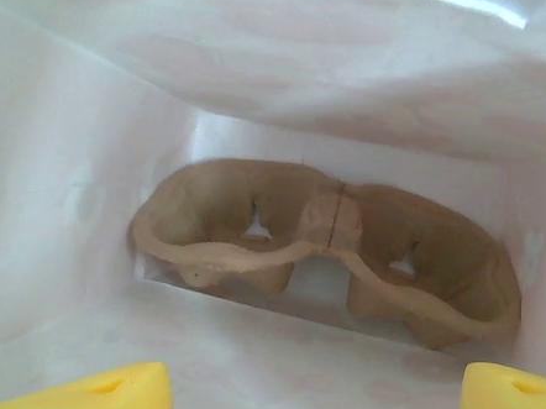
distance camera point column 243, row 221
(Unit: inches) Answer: It's roughly 12.1 inches from the lens.
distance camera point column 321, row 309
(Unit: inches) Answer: It's roughly 12.3 inches from the lens.
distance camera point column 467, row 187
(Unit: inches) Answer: It's roughly 11.8 inches from the lens.
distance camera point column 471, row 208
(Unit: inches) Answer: It's roughly 11.8 inches from the lens.
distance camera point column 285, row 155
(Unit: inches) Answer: It's roughly 12.5 inches from the lens.
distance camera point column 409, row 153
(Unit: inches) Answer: It's roughly 12.0 inches from the lens.
